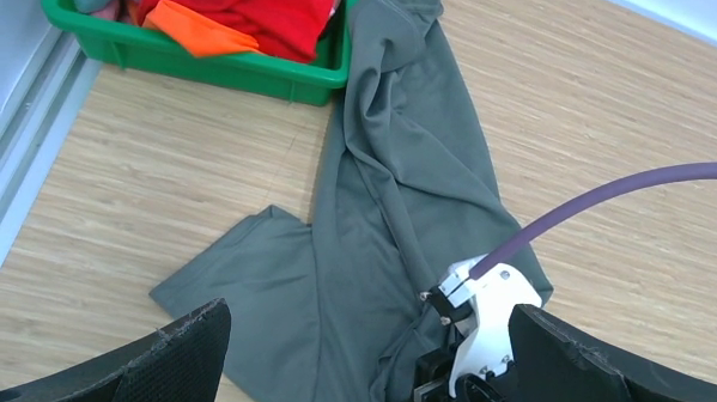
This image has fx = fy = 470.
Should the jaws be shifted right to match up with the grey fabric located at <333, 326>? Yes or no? No
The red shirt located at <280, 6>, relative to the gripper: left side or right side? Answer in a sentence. For the red shirt, it's left.
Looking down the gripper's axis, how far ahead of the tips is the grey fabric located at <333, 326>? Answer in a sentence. The grey fabric located at <333, 326> is 13.1 centimeters ahead.
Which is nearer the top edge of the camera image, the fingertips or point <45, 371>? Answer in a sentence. The fingertips are closer to the top edge than point <45, 371>.
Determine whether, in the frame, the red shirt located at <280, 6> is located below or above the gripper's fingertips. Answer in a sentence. The red shirt located at <280, 6> appears above the gripper's fingertips in the frame.
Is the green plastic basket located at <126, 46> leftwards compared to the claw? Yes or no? Yes
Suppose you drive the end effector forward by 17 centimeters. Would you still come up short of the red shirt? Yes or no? Yes
